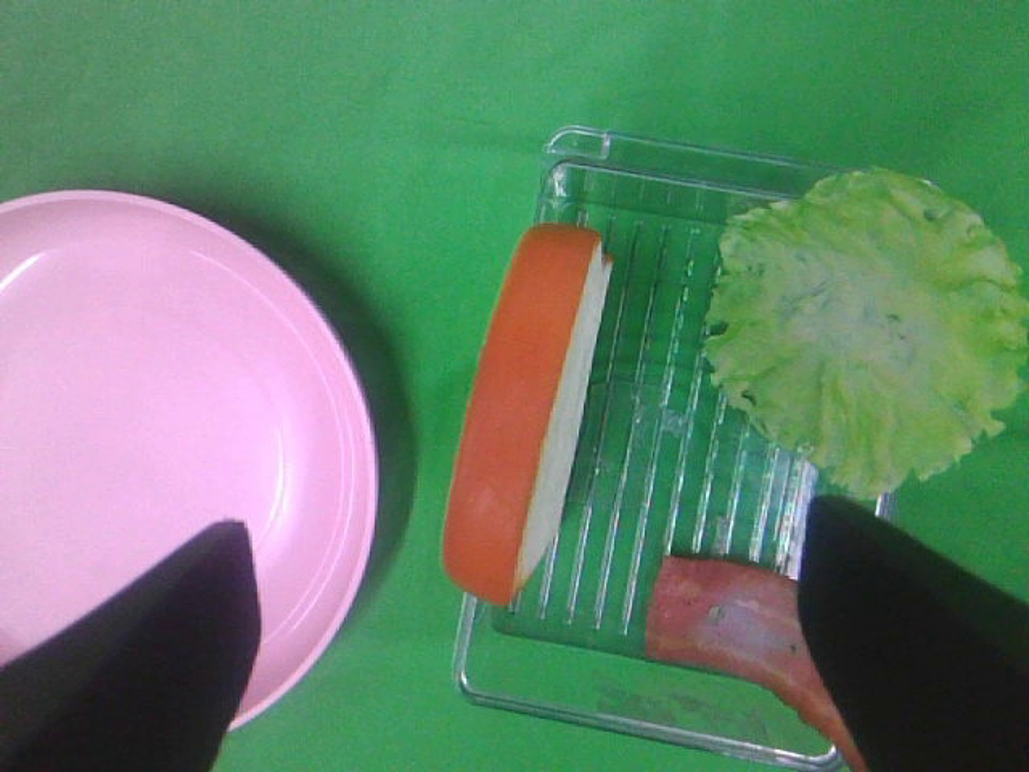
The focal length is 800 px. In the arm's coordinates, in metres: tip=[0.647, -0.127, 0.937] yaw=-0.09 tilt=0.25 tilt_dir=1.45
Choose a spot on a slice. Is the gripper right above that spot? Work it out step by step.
Slice: at (512, 470)
Where the gripper would land: (506, 456)
Error right in the picture ≈ 0.001 m
Error up in the picture ≈ -0.004 m
Picture right, in the arm's axes = (cos(yaw), sin(yaw)) = (cos(-0.09), sin(-0.09)) = (0.996, -0.090)
Picture up, in the arm's axes = (-sin(yaw), cos(yaw)) = (0.090, 0.996)
Move = error right × picture right + error up × picture up = 0.001 × (0.996, -0.090) + (-0.004) × (0.090, 0.996) = (0.001, -0.004) m
New position = tip + move = (0.647, -0.127) + (0.001, -0.004) = (0.648, -0.131) m
Length of the move = √(0.001² + (-0.004)²) = 0.004 m
Lined up (within 0.02 m)? 0.004 < 0.02, so yes
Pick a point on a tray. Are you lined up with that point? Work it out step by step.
Tray: at (672, 475)
Where the gripper would land: (506, 456)
Error right in the picture ≈ 0.069 m
Error up in the picture ≈ -0.038 m
Picture right, in the arm's axes = (cos(yaw), sin(yaw)) = (cos(-0.09), sin(-0.09)) = (0.996, -0.090)
Picture up, in the arm's axes = (-sin(yaw), cos(yaw)) = (0.090, 0.996)
Move = error right × picture right + error up × picture up = 0.069 × (0.996, -0.090) + (-0.038) × (0.090, 0.996) = (0.065, -0.044) m
New position = tip + move = (0.647, -0.127) + (0.065, -0.044) = (0.712, -0.171) m
Length of the move = √(0.065² + (-0.044)²) = 0.078 m
Lined up (within 0.02 m)? 0.078 ≥ 0.02, so no
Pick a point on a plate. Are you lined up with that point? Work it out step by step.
Plate: at (180, 393)
Where the gripper would land: (506, 456)
Error right in the picture ≈ -0.125 m
Error up in the picture ≈ -0.006 m (measured parallel to the ground, though from here the point appears above the landing spot)
Picture right, in the arm's axes = (cos(yaw), sin(yaw)) = (cos(-0.09), sin(-0.09)) = (0.996, -0.090)
Picture up, in the arm's axes = (-sin(yaw), cos(yaw)) = (0.090, 0.996)
Move = error right × picture right + error up × picture up = -0.125 × (0.996, -0.090) + (-0.006) × (0.090, 0.996) = (-0.125, 0.005) m
New position = tip + move = (0.647, -0.127) + (-0.125, 0.005) = (0.522, -0.122) m
Length of the move = √((-0.125)² + 0.005²) = 0.125 m
Lined up (within 0.02 m)? 0.125 ≥ 0.02, so no
